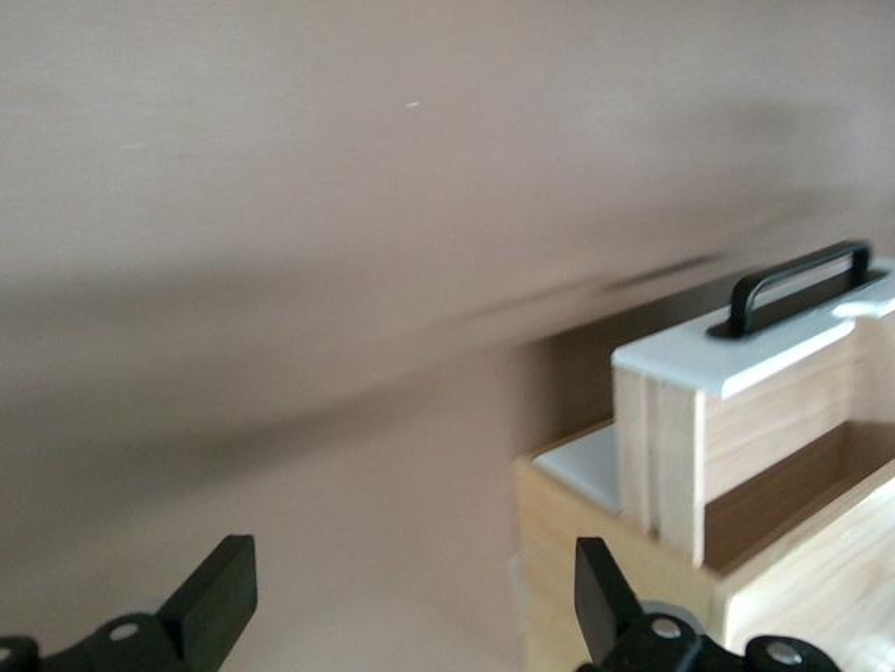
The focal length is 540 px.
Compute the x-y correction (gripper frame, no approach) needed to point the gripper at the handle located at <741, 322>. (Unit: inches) Right: 7.7 in and up: 2.3 in.
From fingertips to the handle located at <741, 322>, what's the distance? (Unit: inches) Approximately 10.8 in.
